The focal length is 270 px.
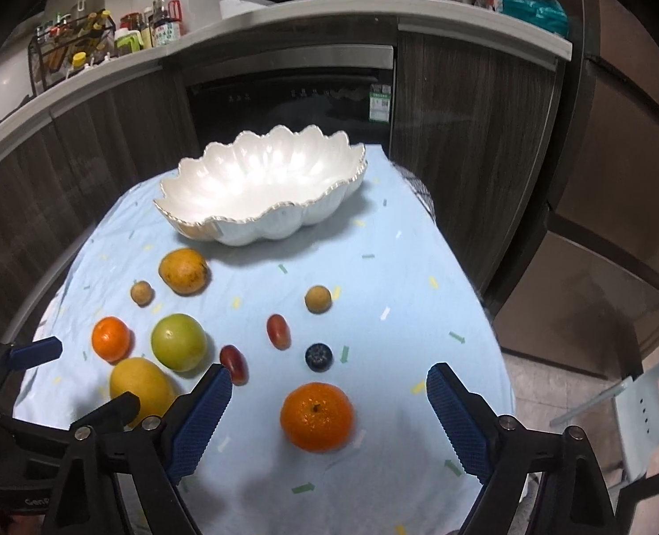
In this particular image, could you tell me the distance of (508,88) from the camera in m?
0.352

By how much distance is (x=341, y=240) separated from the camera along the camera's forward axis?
31.1 cm

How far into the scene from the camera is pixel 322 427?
0.140 m

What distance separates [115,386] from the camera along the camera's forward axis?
0.141m

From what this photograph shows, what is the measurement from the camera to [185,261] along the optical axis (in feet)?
0.829

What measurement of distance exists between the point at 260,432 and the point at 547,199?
604mm

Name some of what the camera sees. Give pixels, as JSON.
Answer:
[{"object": "light chair", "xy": [649, 406]}]

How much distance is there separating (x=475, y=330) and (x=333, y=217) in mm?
215

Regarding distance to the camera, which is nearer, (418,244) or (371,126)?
(418,244)

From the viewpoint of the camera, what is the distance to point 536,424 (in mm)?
510

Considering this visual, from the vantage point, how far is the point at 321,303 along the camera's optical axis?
23.3 cm

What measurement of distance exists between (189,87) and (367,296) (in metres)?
0.783

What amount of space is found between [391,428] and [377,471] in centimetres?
3.2

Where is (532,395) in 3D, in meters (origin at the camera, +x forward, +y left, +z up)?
(0.575, -0.600, -0.360)

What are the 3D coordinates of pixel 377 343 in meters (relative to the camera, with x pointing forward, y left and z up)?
(0.215, -0.039, -0.061)

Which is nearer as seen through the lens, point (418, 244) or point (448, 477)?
point (448, 477)

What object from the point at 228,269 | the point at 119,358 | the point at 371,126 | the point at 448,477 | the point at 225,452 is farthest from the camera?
the point at 371,126

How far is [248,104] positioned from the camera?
59.2cm
